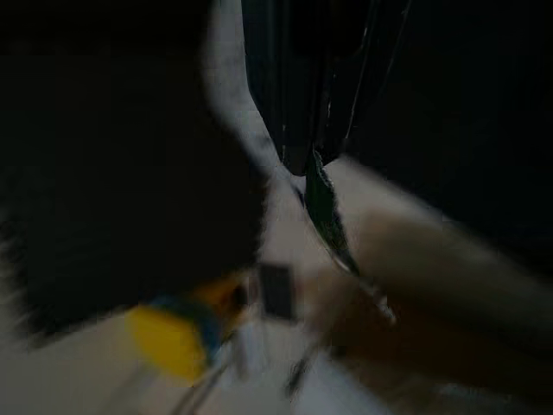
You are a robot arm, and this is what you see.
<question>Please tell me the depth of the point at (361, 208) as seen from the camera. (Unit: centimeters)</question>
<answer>83.0 centimeters.</answer>
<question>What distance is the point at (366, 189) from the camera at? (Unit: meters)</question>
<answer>0.808 meters.</answer>
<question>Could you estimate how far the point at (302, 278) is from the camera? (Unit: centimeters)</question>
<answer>98.7 centimeters.</answer>
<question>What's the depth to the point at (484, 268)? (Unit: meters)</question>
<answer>0.800 meters.</answer>
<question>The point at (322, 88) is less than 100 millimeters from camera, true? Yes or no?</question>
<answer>Yes.</answer>
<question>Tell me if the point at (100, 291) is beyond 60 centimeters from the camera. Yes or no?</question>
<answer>Yes.</answer>
